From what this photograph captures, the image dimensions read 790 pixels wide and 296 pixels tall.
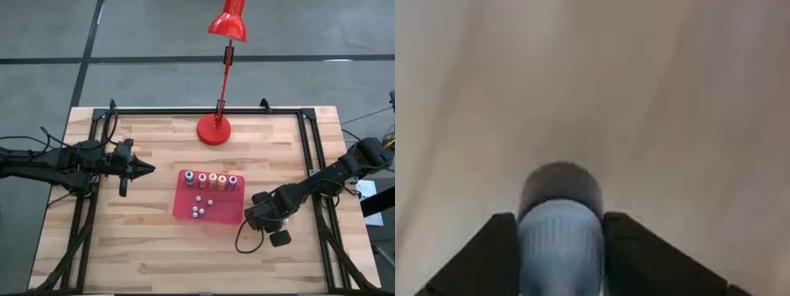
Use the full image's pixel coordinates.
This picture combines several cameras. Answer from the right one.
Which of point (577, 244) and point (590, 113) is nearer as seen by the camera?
point (577, 244)

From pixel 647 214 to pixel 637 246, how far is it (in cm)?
5.1

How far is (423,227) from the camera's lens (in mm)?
147

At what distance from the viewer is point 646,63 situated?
135 millimetres

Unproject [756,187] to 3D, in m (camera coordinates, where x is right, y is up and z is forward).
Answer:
(0.038, -0.009, 0.141)

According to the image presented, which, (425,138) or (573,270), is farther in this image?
(425,138)

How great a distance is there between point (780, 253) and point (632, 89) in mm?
54

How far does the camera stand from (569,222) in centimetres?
10.1

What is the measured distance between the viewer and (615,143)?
14.0cm

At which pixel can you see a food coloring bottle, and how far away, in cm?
(559,262), 9.5 cm

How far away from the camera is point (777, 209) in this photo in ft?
0.468

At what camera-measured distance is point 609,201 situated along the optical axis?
144mm

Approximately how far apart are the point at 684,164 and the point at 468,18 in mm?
63

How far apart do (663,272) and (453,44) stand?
0.081 m

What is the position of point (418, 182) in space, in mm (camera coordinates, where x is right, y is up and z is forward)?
(-46, -9, 144)

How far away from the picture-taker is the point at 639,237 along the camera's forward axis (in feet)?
0.318

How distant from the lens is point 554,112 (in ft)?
0.455
